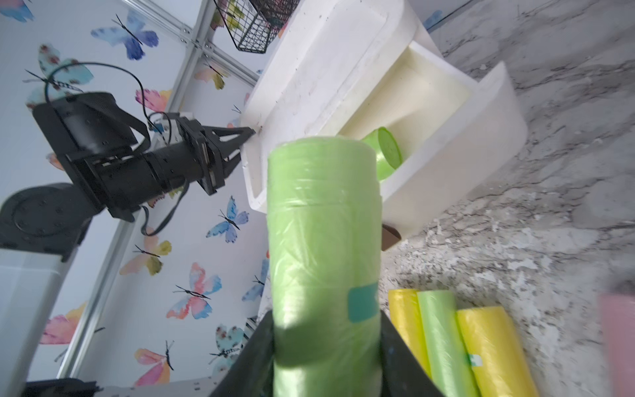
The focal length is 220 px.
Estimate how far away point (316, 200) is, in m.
0.07
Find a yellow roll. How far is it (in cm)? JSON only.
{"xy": [492, 343], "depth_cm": 23.8}
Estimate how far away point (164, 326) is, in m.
0.59
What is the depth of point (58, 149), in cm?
22.2
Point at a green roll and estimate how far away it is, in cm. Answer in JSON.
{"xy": [453, 376], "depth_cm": 25.4}
